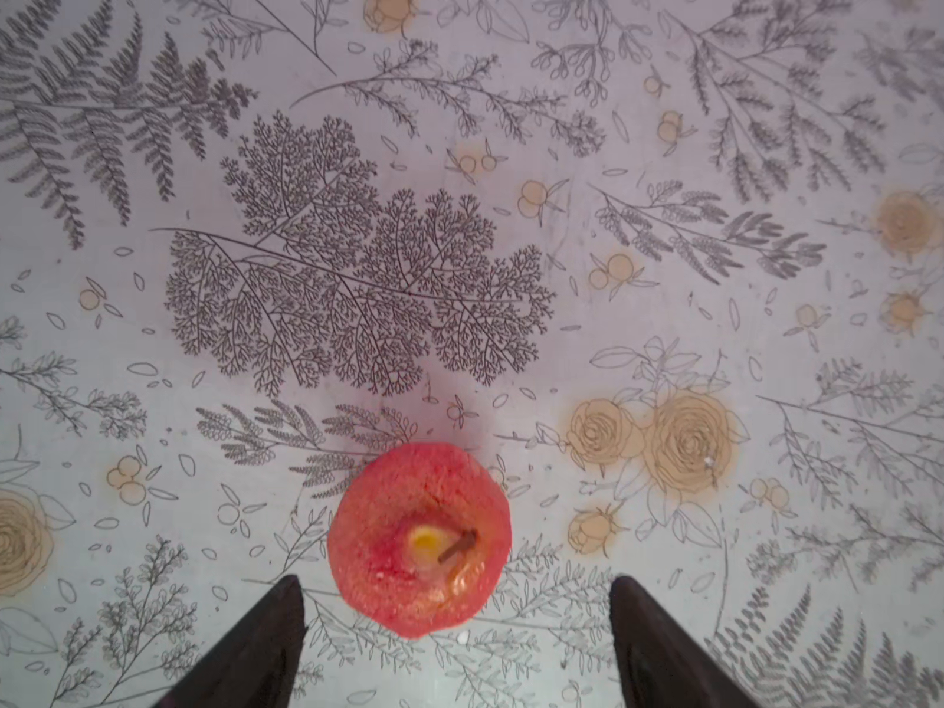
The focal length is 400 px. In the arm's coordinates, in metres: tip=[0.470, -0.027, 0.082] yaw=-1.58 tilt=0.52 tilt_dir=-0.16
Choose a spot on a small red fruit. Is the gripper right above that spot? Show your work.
Small red fruit: at (419, 541)
Spot straight below the gripper: (452, 558)
Gap right in the image ≈ -0.009 m
Gap up in the image ≈ 0.005 m
Image right, in the arm's axes = (cos(yaw), sin(yaw)) = (cos(-1.58), sin(-1.58)) = (-0.009, -1.000)
Image up, in the arm's axes = (-sin(yaw), cos(yaw)) = (1.000, -0.009)
Move = gap right × image right + gap up × image up = -0.009 × (-0.009, -1.000) + 0.005 × (1.000, -0.009) = (0.005, 0.009) m
New position = tip + move = (0.470, -0.027) + (0.005, 0.009) = (0.475, -0.018) m
Distance to move = √(0.005² + 0.009²) = 0.010 m
Lined up (within 0.02 m)? 0.010 < 0.02, so yes
